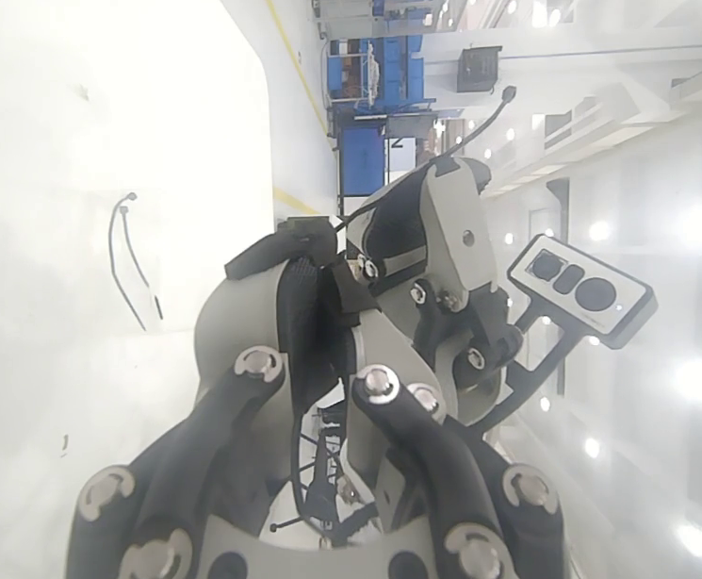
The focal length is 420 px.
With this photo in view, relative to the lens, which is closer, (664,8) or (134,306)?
(134,306)

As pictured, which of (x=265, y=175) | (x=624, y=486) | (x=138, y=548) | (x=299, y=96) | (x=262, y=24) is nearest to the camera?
(x=138, y=548)

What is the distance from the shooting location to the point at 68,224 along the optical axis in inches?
9.34

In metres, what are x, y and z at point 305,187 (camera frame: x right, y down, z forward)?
(-0.500, -1.097, 4.370)

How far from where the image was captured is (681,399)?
15.111 feet

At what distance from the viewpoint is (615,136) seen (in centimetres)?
518.2

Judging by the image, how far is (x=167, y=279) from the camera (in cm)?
35.4

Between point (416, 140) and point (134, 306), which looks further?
point (416, 140)

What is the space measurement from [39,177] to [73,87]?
2.65 inches

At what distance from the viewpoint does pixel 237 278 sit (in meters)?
0.129

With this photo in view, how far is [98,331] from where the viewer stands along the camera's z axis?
0.264m

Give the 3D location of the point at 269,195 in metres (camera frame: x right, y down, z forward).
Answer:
(-0.140, -0.160, 0.693)

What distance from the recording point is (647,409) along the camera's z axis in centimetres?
491.7

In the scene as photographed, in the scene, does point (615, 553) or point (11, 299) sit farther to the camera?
point (615, 553)

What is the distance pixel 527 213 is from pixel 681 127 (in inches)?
91.71

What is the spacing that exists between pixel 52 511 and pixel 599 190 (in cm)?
643.0

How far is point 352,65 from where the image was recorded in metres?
5.332

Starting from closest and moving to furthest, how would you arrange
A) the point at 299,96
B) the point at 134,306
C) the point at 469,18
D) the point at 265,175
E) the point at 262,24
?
the point at 134,306 → the point at 265,175 → the point at 262,24 → the point at 299,96 → the point at 469,18

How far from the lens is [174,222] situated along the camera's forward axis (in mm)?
368

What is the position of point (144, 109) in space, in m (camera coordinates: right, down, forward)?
(-0.166, -0.144, 0.320)

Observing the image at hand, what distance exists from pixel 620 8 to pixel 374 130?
299.7cm

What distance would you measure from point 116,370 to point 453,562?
283 mm

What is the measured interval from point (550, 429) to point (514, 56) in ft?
15.889
